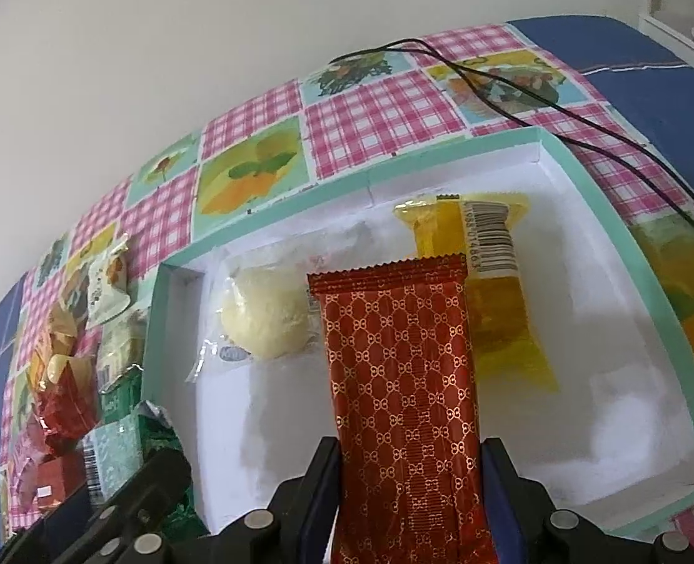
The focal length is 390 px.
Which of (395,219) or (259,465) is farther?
(395,219)

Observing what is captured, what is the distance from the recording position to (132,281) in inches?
13.17

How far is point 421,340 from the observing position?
0.406 feet

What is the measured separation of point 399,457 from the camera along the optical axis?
10.8 centimetres

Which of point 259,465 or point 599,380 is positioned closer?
point 599,380

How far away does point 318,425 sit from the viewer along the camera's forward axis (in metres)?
0.19

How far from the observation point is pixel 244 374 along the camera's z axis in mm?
228

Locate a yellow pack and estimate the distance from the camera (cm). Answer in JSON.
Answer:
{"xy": [493, 292], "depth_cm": 15.0}

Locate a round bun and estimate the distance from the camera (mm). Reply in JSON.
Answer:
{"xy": [269, 321], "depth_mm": 195}

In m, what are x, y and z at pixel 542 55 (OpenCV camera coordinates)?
(0.186, -0.247, 0.313)

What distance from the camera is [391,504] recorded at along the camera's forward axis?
10.3 centimetres

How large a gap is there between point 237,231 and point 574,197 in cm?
22.5

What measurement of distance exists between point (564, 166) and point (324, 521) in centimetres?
23.1

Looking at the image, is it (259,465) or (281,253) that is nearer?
(259,465)

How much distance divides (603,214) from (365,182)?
0.15 metres

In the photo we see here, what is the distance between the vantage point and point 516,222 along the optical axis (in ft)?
0.71

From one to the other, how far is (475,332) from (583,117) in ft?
0.72

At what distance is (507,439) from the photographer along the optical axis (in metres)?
0.15

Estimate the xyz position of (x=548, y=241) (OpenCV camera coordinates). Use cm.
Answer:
(11.5, -2.7, 20.2)
